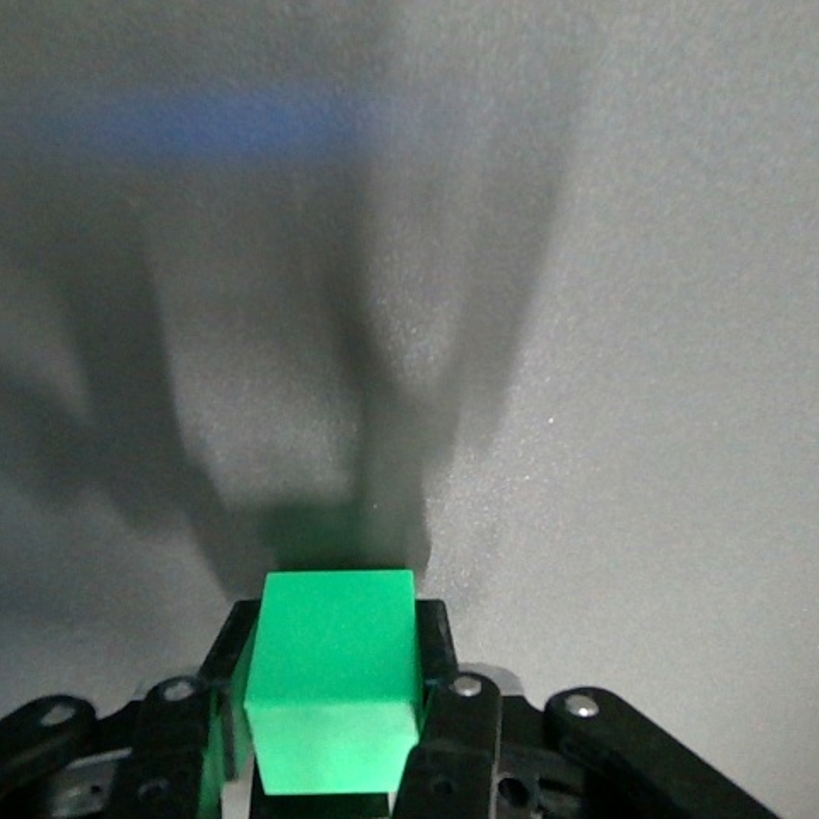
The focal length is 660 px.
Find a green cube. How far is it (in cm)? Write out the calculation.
Position in the image: (333, 698)
Edge pixels: (247, 684), (420, 681)
Apparent span = sqrt((420 - 247)^2 + (684 - 681)^2) = 173 px
Physical span: about 3.4 cm
Distance = focal length * physical span / apparent span = 660 * 3.4 / 173 = 13.0 cm
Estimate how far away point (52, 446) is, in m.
0.136
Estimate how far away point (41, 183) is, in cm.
10.7
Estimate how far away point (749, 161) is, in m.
0.112
